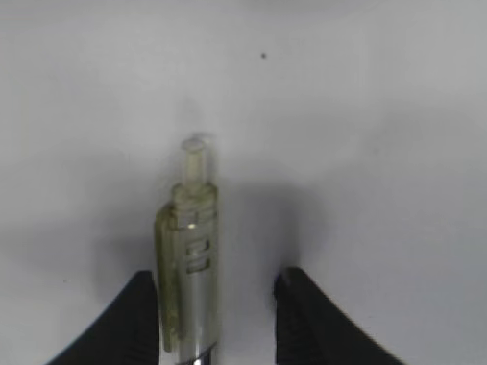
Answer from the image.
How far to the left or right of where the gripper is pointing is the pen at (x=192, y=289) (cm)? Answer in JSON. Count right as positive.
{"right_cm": -0.5}
